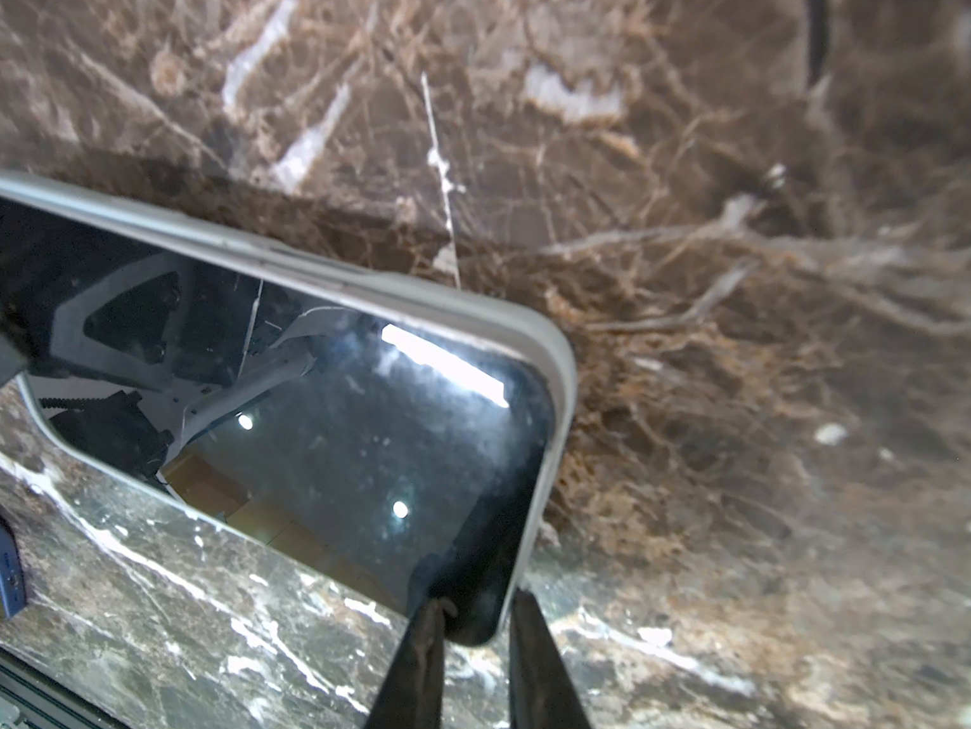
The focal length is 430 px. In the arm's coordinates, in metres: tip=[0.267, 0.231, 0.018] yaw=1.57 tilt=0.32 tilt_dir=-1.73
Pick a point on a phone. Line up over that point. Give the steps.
Phone: at (343, 407)
Going straight down, the gripper lands at: (473, 615)
Gap right in the image ≈ -0.030 m
Gap up in the image ≈ 0.042 m
Image right, in the arm's axes = (cos(yaw), sin(yaw)) = (cos(1.57), sin(1.57)) = (0.001, 1.000)
Image up, in the arm's axes = (-sin(yaw), cos(yaw)) = (-1.000, 0.001)
Move = gap right × image right + gap up × image up = -0.030 × (0.001, 1.000) + 0.042 × (-1.000, 0.001) = (-0.042, -0.030) m
Target = tip + move = (0.267, 0.231) + (-0.042, -0.030) = (0.225, 0.201) m
Distance to move = √((-0.042)² + (-0.030)²) = 0.052 m
Lined up before moving (within 0.02 m)? 0.052 ≥ 0.02, so no
